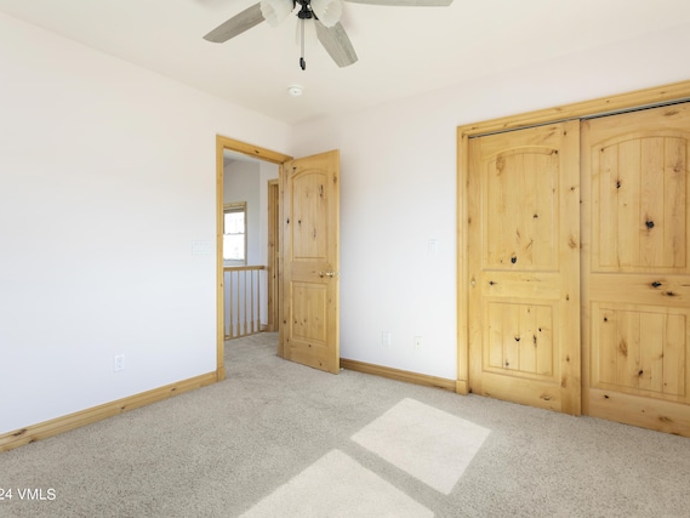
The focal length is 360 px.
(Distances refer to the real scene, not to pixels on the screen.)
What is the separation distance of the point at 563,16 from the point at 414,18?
869 millimetres

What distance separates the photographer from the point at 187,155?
10.1ft

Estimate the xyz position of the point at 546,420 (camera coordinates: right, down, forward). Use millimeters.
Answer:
(1365, 1092, 2423)

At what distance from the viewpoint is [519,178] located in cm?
271

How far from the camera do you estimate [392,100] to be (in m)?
3.29

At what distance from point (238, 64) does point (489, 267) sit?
2.45m

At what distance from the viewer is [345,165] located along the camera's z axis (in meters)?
3.66

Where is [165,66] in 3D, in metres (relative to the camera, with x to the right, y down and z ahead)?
(-1.33, -1.43, 2.76)

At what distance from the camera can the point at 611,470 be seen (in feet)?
6.06

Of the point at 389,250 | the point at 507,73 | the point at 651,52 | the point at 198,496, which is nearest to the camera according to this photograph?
the point at 198,496

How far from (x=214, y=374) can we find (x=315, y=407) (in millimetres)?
1102

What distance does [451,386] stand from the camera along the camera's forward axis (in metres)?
2.97

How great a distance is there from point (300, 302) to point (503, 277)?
6.60ft

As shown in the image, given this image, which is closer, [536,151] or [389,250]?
[536,151]

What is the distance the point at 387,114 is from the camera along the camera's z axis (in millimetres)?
3352

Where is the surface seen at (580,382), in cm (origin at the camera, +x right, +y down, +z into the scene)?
(164, 86, 249)

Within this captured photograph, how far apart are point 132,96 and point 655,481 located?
3.97 meters

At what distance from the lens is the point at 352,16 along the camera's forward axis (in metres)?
2.11

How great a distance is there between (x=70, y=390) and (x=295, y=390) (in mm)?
1524

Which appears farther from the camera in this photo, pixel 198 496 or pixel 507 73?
pixel 507 73

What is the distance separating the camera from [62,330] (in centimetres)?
240

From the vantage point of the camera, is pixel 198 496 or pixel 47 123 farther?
pixel 47 123

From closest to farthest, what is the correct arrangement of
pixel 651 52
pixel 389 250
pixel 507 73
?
pixel 651 52
pixel 507 73
pixel 389 250
